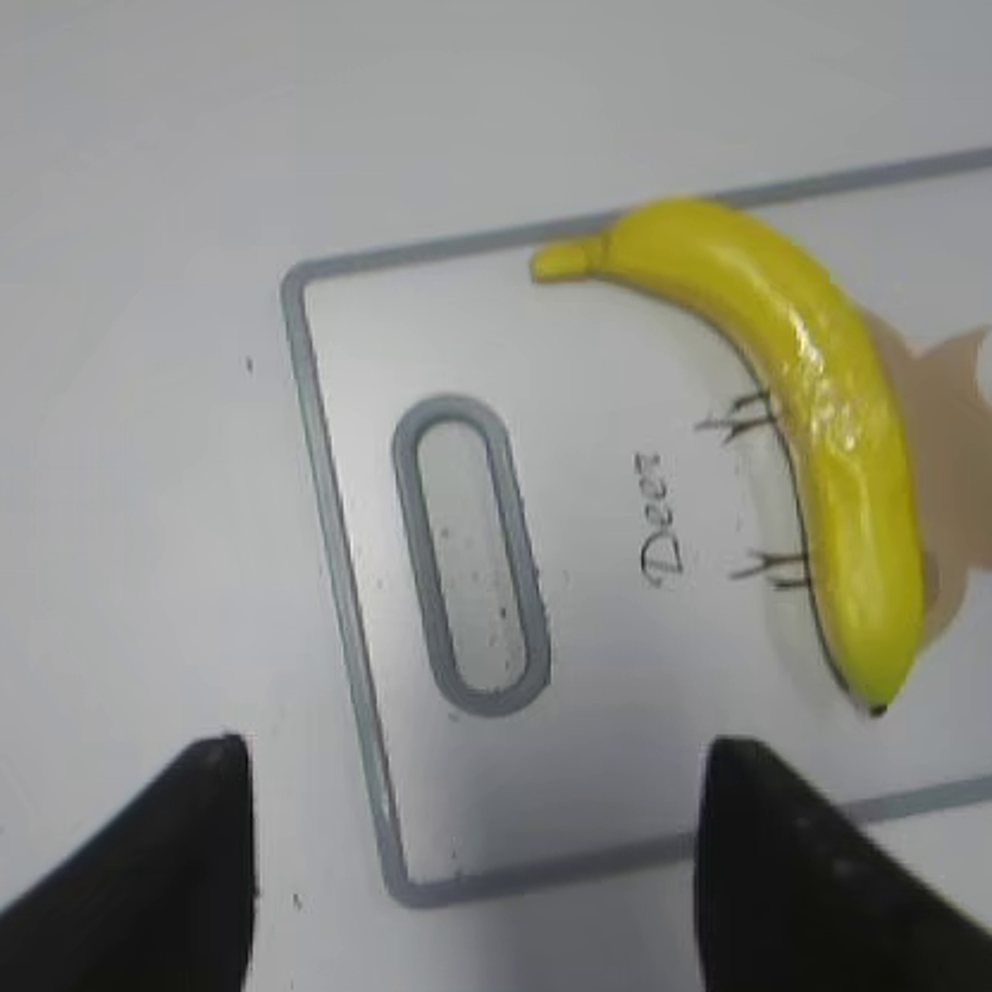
**To center the gripper on the banana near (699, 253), go left or right?
A: left
B: right**
B: right

**What forward distance along the tool axis separates the fingertips from the banana?
A: 0.408 meters
B: 0.278 meters**
B: 0.278 meters

**in gripper-cam coordinates, is the banana an up move or a down move?
A: down
B: up**
B: up

